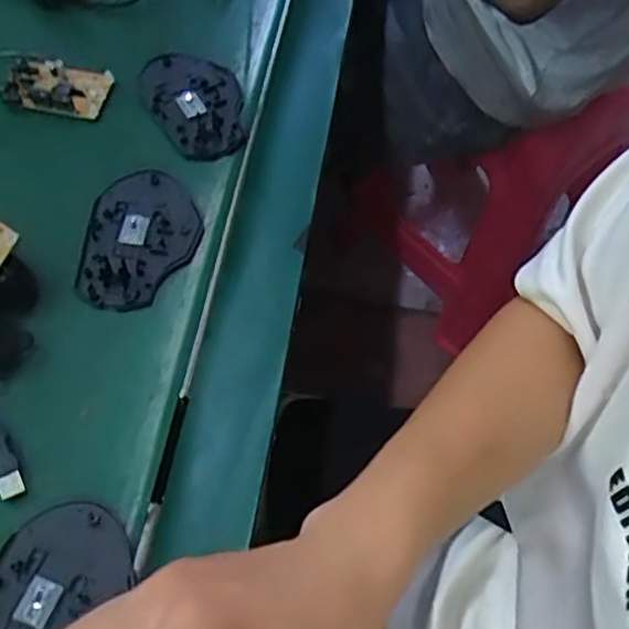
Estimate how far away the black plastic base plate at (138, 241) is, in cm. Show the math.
Endpoints: (139, 170), (138, 309)
True span ≈ 9.2 cm
Span in the image = √((139 - 138)² + (309 - 170)²) = 139 px
Focal length ≈ 660 px
Distance = focal length × true span / span in the image = 660 × 9.2 / 139 = 43.7 cm
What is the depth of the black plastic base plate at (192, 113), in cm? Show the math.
Endpoints: (140, 99), (243, 99)
True span ≈ 7.7 cm
Span in the image = 243 - 140 = 103 px
Distance = focal length × true span / span in the image = 660 × 7.7 / 103 = 49.3 cm
